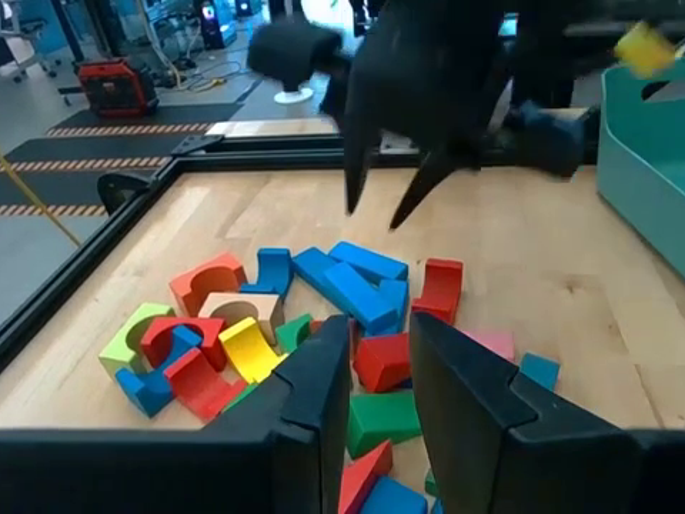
The left/right gap between the gripper fingers and the green block at (381, 413) measures 18 millimetres to the right.
Seen from the camera, the green block at (381, 413) lies at a depth of 293 millimetres.
